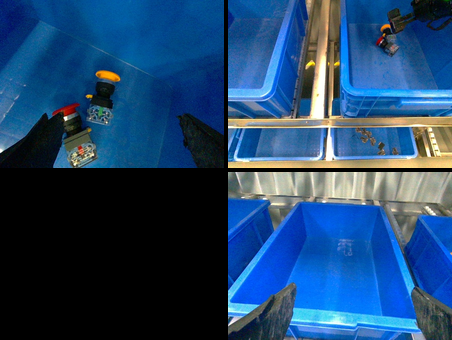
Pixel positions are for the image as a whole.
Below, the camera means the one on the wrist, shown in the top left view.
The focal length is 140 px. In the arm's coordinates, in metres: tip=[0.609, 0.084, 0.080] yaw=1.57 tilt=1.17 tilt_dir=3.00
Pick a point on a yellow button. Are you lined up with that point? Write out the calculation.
Yellow button: at (104, 88)
Going straight down, the gripper lands at: (91, 146)
Gap right in the picture ≈ 0.006 m
Gap up in the picture ≈ 0.078 m
Picture right, in the arm's axes = (cos(yaw), sin(yaw)) = (cos(1.57), sin(1.57)) = (0.001, 1.000)
Picture up, in the arm's axes = (-sin(yaw), cos(yaw)) = (-1.000, 0.001)
Move = gap right × picture right + gap up × picture up = 0.006 × (0.001, 1.000) + 0.078 × (-1.000, 0.001) = (-0.078, 0.006) m
Goal = tip + move = (0.609, 0.084) + (-0.078, 0.006) = (0.531, 0.090) m
Length of the move = √((-0.078)² + 0.006²) = 0.078 m
Lined up (within 0.02 m)? 0.078 ≥ 0.02, so no
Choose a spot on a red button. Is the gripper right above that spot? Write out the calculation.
Red button: at (72, 120)
Going straight down, the gripper lands at: (91, 146)
Gap right in the picture ≈ -0.031 m
Gap up in the picture ≈ 0.028 m
Picture right, in the arm's axes = (cos(yaw), sin(yaw)) = (cos(1.57), sin(1.57)) = (0.001, 1.000)
Picture up, in the arm's axes = (-sin(yaw), cos(yaw)) = (-1.000, 0.001)
Move = gap right × picture right + gap up × picture up = -0.031 × (0.001, 1.000) + 0.028 × (-1.000, 0.001) = (-0.028, -0.031) m
Goal = tip + move = (0.609, 0.084) + (-0.028, -0.031) = (0.581, 0.053) m
Length of the move = √((-0.028)² + (-0.031)²) = 0.042 m
Lined up (within 0.02 m)? 0.042 ≥ 0.02, so no
